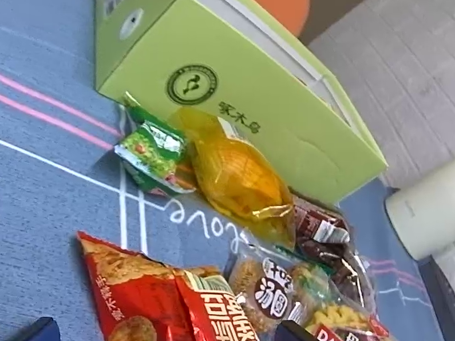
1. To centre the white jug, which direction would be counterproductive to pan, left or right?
Left
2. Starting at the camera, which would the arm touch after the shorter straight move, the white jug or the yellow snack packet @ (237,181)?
The yellow snack packet
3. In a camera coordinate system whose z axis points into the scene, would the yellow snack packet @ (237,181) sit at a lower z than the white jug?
Yes
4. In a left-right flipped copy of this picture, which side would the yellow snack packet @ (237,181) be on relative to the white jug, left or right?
Right
